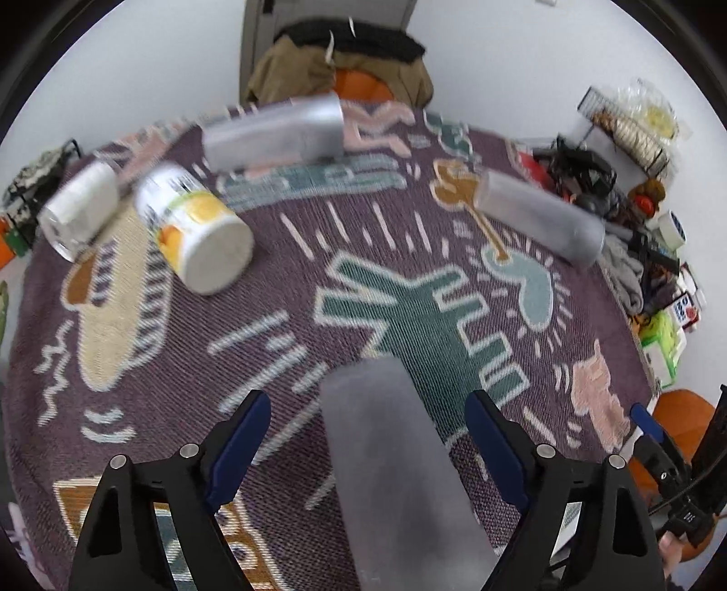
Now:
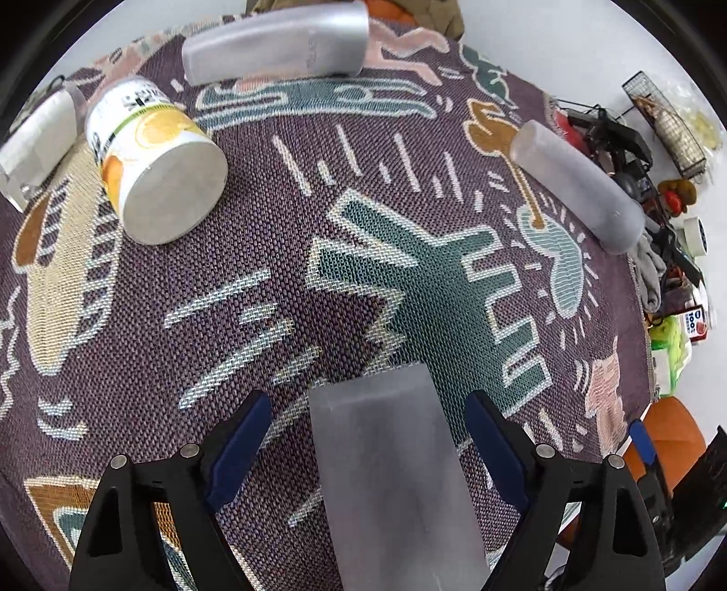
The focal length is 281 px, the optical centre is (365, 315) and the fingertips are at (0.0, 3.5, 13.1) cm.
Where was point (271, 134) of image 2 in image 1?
[279, 214]
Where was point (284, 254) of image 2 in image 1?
[296, 300]
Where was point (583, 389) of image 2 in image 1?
[566, 388]
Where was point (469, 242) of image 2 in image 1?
[438, 281]
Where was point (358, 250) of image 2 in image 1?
[351, 296]
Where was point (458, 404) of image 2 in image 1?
[442, 404]
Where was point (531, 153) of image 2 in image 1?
[489, 199]
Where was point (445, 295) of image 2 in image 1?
[421, 323]
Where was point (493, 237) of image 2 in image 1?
[459, 274]
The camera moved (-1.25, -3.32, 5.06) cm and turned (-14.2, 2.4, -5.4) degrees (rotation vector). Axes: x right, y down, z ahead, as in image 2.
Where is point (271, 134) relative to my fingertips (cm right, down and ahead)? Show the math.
Same point in image 1: (279, 214)
Lens distortion: too large to triangulate
Depth by eye ≈ 16.0 cm
Right of the camera ≈ -6.7 cm
Down from the camera ≈ -12.9 cm
From the fingertips = (right, down, depth) − fingertips = (-6.7, -12.9, 16.0) − (0.0, 3.5, 13.1) = (-6.7, -16.4, 2.9) cm
Between the fingers? no
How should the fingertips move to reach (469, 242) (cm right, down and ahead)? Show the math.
Same point in image 1: (438, 281)
Lens distortion: too large to triangulate
Depth by eye ≈ 18.7 cm
Right of the camera ≈ 7.5 cm
Down from the camera ≈ -5.3 cm
From the fingertips = (right, down, depth) − fingertips = (7.5, -5.3, 18.7) − (0.0, 3.5, 13.1) = (7.5, -8.8, 5.6) cm
Between the fingers? no
